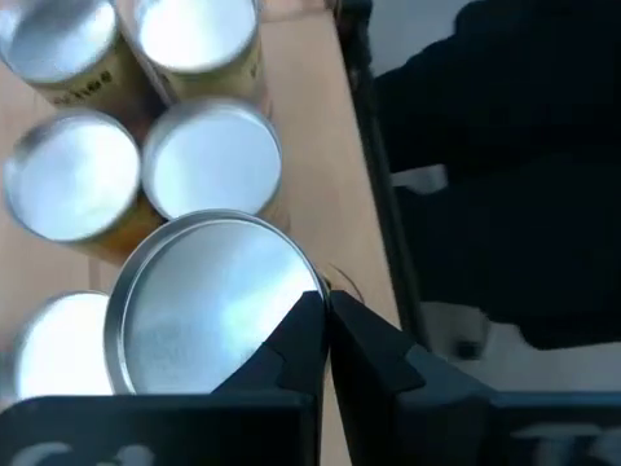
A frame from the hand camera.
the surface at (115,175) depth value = 19.4 centimeters
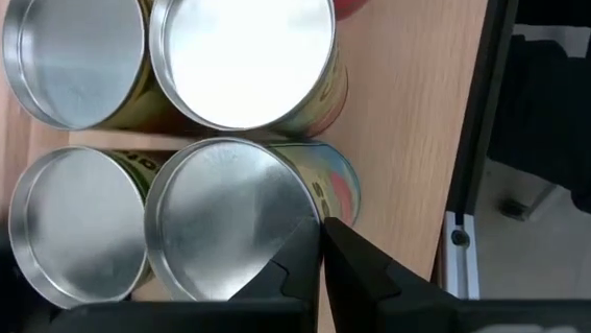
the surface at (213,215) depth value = 11.6 centimeters
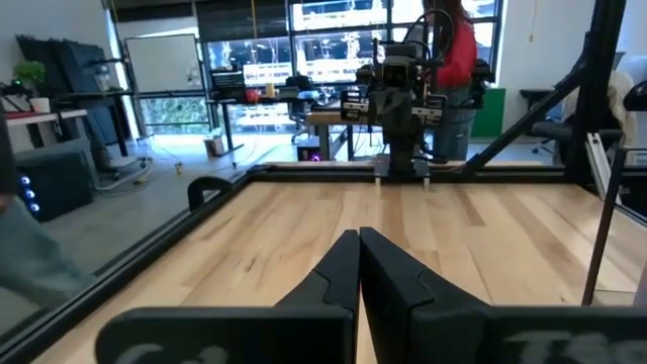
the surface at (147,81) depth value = 441.9 centimeters
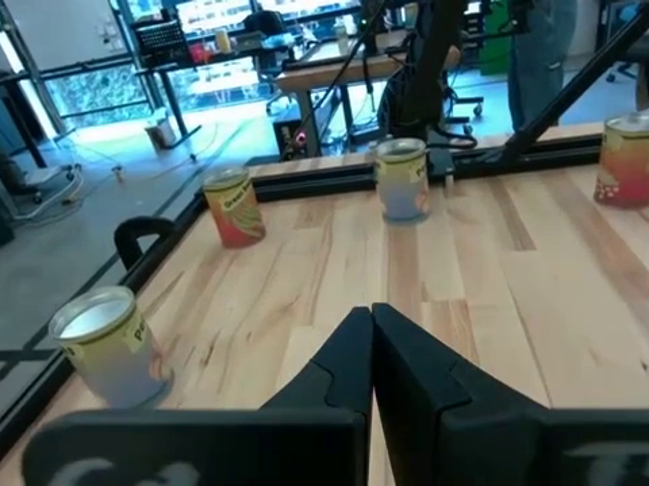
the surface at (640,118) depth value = 49.8 centimeters
